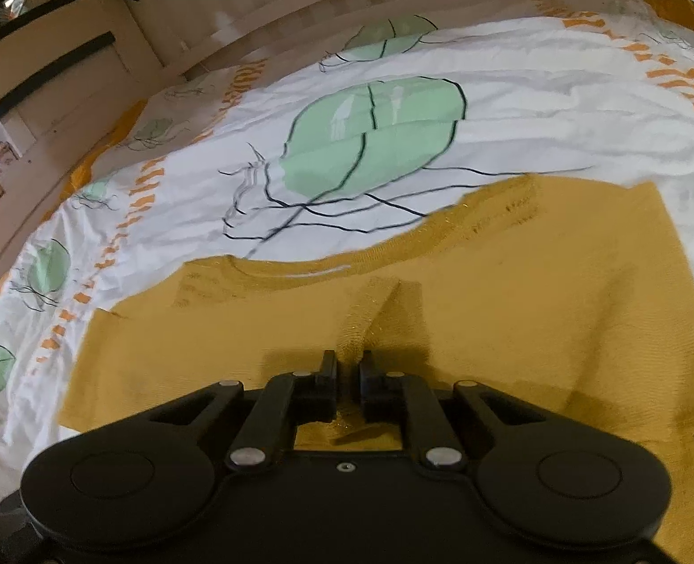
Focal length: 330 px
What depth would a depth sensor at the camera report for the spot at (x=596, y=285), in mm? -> Depth: 122 millimetres.
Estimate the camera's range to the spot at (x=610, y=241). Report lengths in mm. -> Around 129 millimetres.
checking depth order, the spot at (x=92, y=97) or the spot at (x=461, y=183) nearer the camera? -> The spot at (x=461, y=183) is in front.
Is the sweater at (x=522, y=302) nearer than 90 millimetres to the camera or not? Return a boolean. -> false
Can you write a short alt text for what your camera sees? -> A robot gripper pinches a fold of a mustard-yellow garment lying on patterned white bedding.
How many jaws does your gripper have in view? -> Your gripper has two jaws in view.
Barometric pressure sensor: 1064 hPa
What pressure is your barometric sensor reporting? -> My barometric pressure sensor reads 1064 hPa.
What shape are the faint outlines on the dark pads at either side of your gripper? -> Oval
